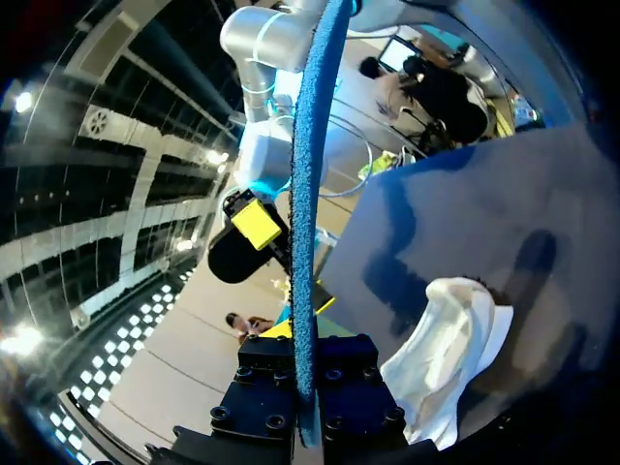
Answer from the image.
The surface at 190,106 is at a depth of 390.0 cm.
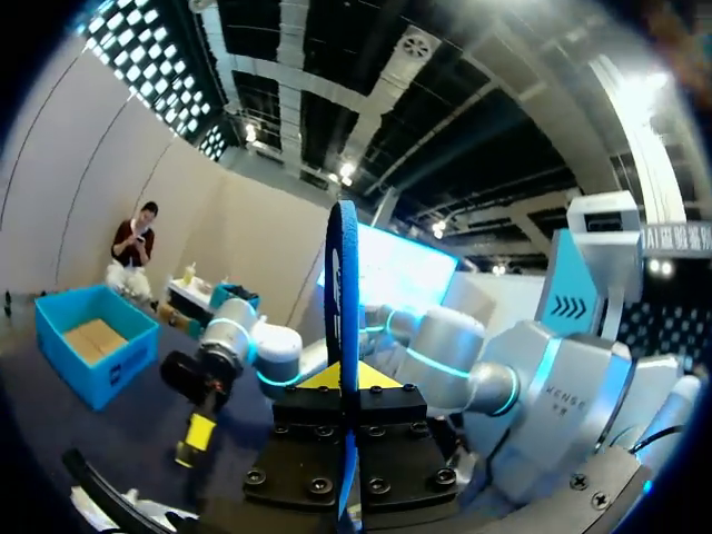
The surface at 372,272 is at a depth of 195.6 cm.
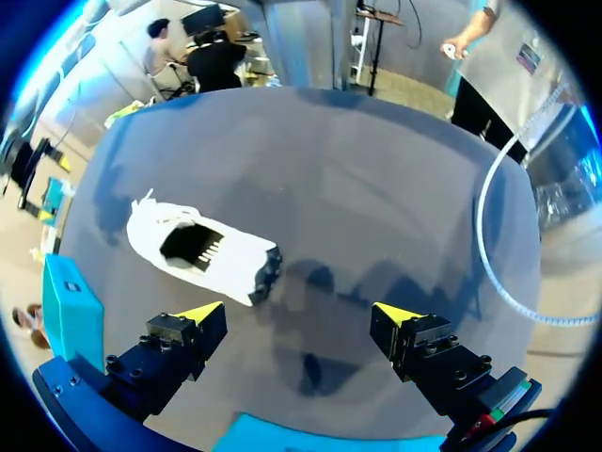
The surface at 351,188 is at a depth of 29.0 cm.
